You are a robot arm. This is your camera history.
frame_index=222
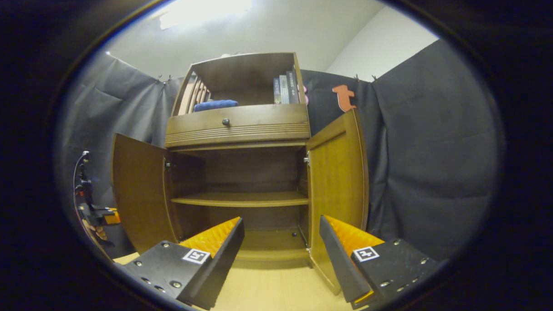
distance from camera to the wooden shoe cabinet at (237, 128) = 50 cm.
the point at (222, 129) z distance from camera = 49 cm.
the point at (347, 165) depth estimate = 25 cm.
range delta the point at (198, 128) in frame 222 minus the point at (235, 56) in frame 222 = -13 cm.
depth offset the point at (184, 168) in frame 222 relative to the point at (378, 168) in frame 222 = -31 cm.
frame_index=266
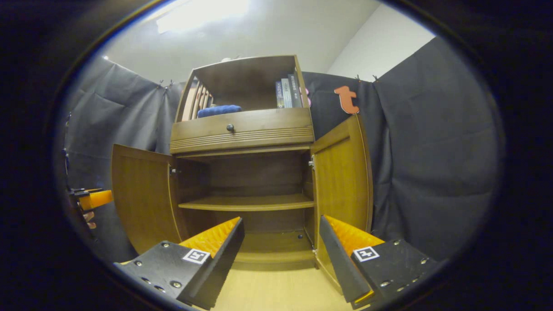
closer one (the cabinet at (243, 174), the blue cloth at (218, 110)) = The blue cloth.
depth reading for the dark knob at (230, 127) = 49 cm.
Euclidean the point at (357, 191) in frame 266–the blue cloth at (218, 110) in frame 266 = 58 cm.
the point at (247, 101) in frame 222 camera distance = 96 cm.
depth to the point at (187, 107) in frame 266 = 75 cm.
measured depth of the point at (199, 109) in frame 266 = 79 cm.
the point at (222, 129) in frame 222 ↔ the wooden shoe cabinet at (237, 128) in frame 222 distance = 5 cm.
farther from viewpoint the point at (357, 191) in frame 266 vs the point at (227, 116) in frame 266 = The point at (227, 116) in frame 266.
